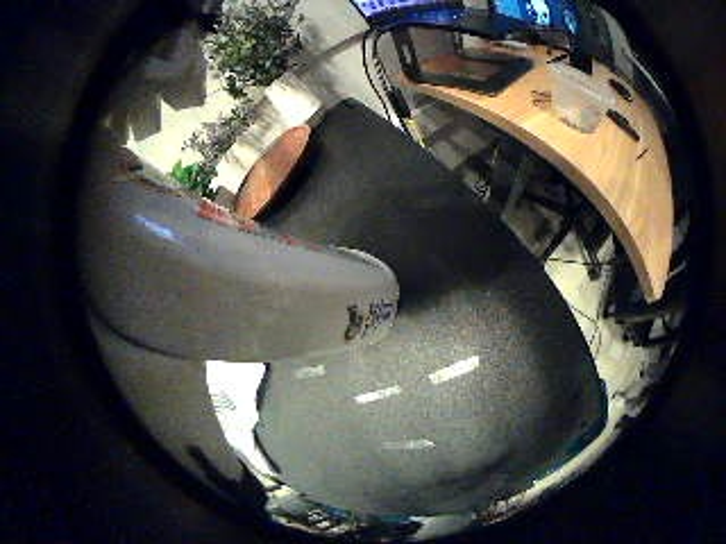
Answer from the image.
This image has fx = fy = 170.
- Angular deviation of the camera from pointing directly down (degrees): 32 degrees
